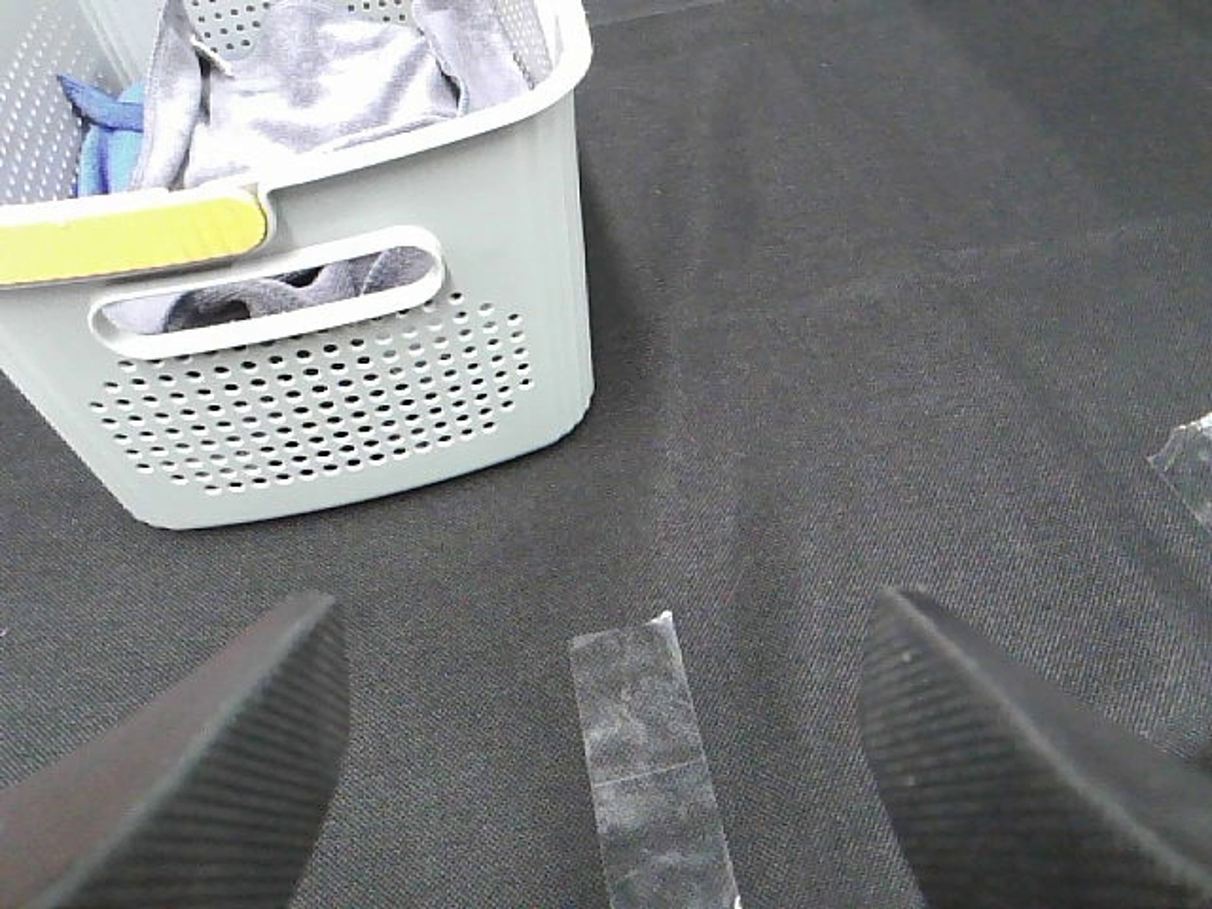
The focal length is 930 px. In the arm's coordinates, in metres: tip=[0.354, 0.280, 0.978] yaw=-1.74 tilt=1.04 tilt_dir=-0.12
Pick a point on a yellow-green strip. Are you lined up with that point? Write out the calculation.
Yellow-green strip: at (133, 237)
Going straight down, the gripper lands: below the picture
Error right in the picture ≈ -0.149 m
Error up in the picture ≈ 0.174 m
Picture right, in the arm's axes = (cos(yaw), sin(yaw)) = (cos(-1.74), sin(-1.74)) = (-0.168, -0.986)
Picture up, in the arm's axes = (-sin(yaw), cos(yaw)) = (0.986, -0.168)
Move = error right * picture right + error up * picture up = -0.149 * (-0.168, -0.986) + 0.174 * (0.986, -0.168) = (0.197, 0.118) m
Goal = tip + move = (0.354, 0.280) + (0.197, 0.118) = (0.551, 0.398) m
Distance to move = sqrt(0.197^2 + 0.118^2) = 0.230 m
Lined up (within 0.02 m)? 0.230 >= 0.02, so no
